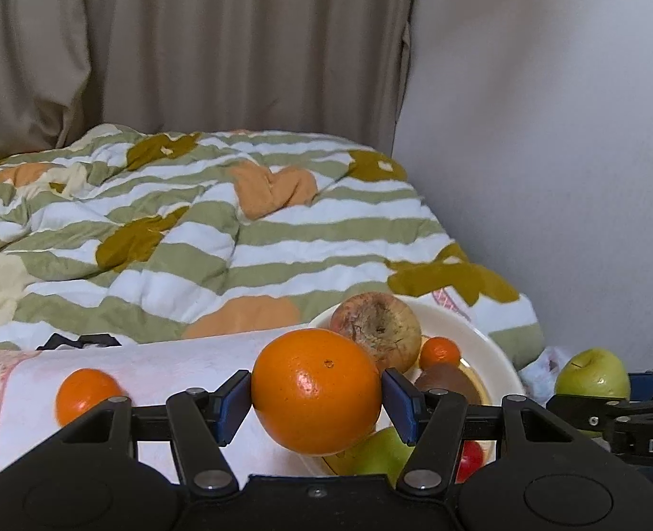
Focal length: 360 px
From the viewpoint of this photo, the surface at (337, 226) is 30.5 inches away.
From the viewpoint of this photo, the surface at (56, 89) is 30.9 inches away.
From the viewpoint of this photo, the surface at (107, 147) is 35.1 inches away.
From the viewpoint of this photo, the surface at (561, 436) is 2.8 inches away.
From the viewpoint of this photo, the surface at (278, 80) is 46.1 inches away.
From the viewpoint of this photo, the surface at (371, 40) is 44.2 inches away.
